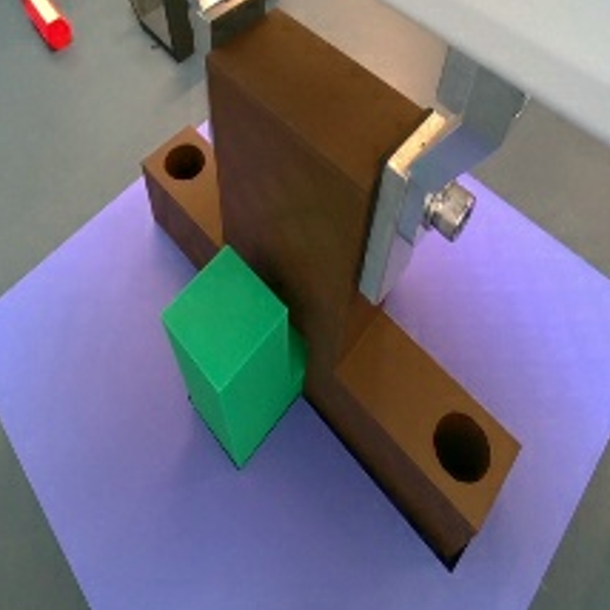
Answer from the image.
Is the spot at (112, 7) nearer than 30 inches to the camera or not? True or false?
true
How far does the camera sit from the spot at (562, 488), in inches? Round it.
roughly 7 inches
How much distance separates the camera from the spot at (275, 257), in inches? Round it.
roughly 6 inches
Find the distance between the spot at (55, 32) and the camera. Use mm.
roughly 370 millimeters
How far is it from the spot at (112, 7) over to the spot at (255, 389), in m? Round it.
roughly 0.38 meters
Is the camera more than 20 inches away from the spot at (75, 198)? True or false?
false
